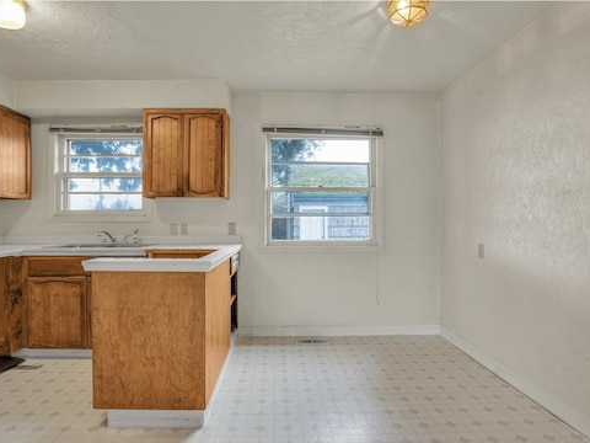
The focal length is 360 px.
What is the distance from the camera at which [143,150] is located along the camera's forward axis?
3.39 metres

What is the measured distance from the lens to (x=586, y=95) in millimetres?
2036

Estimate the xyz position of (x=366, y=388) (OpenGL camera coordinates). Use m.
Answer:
(0.50, -1.16, -2.55)

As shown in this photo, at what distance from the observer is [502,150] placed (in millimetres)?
2772

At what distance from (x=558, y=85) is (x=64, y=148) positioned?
429cm

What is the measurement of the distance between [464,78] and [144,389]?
11.6 ft

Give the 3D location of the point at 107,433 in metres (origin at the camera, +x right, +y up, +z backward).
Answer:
(-1.03, -1.17, -1.98)

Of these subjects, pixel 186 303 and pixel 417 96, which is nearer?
pixel 186 303

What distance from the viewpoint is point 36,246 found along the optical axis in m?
3.21

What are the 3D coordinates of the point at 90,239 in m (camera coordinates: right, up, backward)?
(-2.08, -0.18, -3.65)

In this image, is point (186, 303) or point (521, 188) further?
point (521, 188)

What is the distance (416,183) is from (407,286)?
1.07m

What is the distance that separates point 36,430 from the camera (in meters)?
2.01

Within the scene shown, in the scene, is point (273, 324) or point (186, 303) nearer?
point (186, 303)

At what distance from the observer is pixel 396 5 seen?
2.15m

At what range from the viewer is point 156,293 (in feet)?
6.53

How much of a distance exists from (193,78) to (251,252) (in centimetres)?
177

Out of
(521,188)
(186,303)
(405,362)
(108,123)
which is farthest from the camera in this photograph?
(108,123)

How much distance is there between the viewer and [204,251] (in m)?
3.12

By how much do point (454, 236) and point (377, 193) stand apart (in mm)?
853

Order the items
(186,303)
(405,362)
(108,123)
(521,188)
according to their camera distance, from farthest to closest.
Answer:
1. (108,123)
2. (405,362)
3. (521,188)
4. (186,303)

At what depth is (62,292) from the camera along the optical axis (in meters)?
3.01

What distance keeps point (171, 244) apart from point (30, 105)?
1835mm
